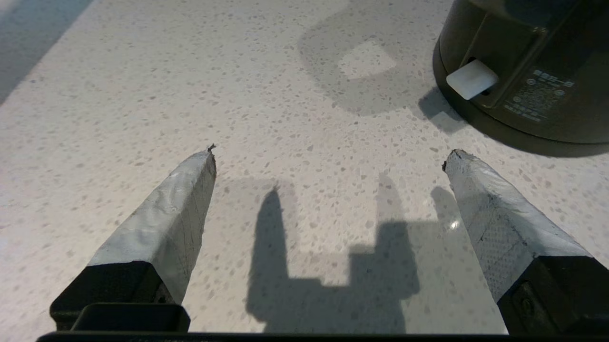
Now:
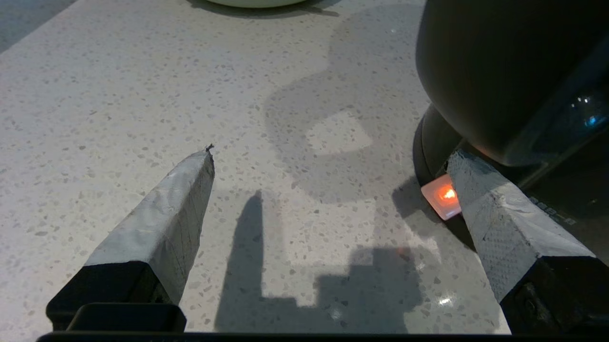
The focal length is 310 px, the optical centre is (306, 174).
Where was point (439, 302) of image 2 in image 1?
hidden
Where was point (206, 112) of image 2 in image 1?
[249, 57]
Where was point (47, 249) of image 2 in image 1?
[147, 174]
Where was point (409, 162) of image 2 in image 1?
[431, 76]
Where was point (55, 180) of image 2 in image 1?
[139, 124]
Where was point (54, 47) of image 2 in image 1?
[107, 20]
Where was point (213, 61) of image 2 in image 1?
[245, 13]
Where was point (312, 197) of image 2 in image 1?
[350, 113]
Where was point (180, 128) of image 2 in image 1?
[229, 72]
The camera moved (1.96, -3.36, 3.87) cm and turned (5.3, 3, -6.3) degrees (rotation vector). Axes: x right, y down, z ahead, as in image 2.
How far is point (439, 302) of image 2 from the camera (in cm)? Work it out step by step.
In image 1: hidden, so can't triangulate
Depth by eye ≈ 15.2 cm
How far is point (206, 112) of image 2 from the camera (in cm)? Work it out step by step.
In image 1: (249, 57)
Lens distortion: small
With the camera's turn undone = (249, 57) rotated by (-5.3, -3, 6.3) degrees = (246, 81)
Shift in x = 246 − 206 = 40 px
Pixels from centre = 246 − 306 = -60 px
Depth = (focal length × move right − pixels from centre × move ahead) ÷ shift = (310 × 1.96 − (-60) × 3.87) ÷ 40 = (607.6 − (-232.2)) ÷ 40 = 839.8 ÷ 40 = 21.0 cm
